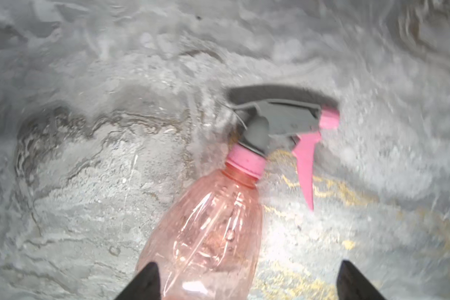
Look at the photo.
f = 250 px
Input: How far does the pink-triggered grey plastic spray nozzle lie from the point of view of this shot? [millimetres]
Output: about 197 millimeters
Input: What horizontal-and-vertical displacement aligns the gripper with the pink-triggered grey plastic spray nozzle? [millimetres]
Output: 24 millimeters right, 13 millimeters up
